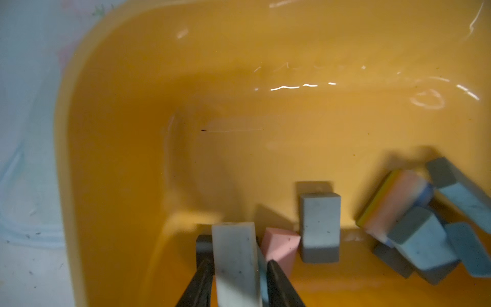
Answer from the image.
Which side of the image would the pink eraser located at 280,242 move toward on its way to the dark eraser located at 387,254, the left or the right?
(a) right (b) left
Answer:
(a)
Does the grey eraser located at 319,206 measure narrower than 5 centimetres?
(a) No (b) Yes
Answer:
(b)
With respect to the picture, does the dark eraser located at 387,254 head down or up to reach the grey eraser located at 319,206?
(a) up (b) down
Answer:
(a)
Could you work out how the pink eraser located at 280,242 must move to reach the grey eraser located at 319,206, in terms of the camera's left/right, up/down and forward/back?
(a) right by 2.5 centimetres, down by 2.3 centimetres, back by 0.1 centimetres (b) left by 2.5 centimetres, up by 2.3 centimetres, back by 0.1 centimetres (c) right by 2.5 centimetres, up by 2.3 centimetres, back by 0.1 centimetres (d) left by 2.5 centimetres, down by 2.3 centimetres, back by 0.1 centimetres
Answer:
(c)
